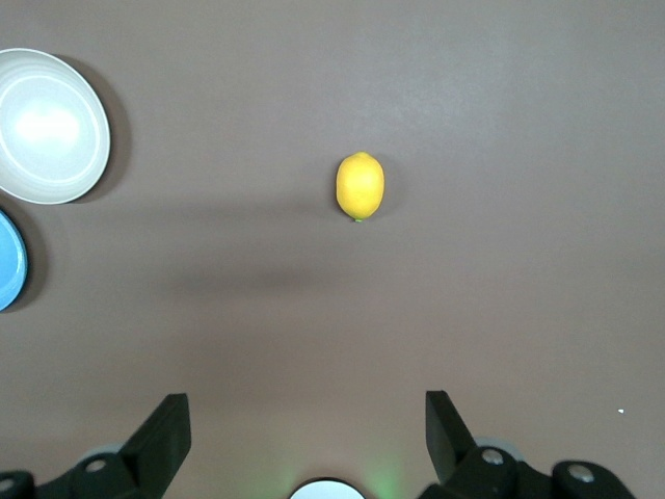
<question>Splitting the photo down the middle, which half would be wrong to throw away if the part of the blue plate at (12,248) is needed, left or right?</question>
<answer>left</answer>
<question>Scanning the photo from its right edge to its left, does the centre come after or before the blue plate at (12,248)?</question>
<answer>before</answer>
